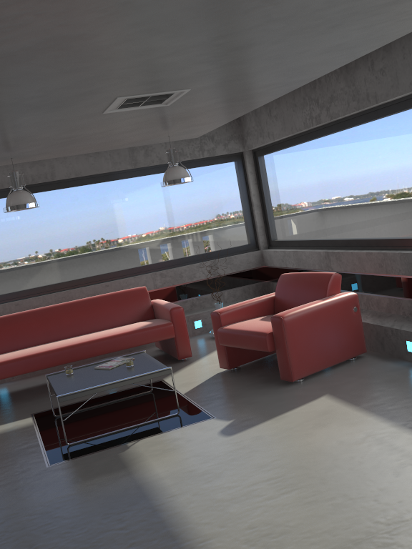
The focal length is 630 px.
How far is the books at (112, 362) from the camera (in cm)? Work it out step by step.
Edge pixels: (95, 366), (133, 360)
Real span ≈ 37.6 cm
Span in the image = √((133 - 95)² + (366 - 360)²) = 38 px
Depth = focal length × real span / span in the image = 630 × 37.6 / 38 = 623.4 cm
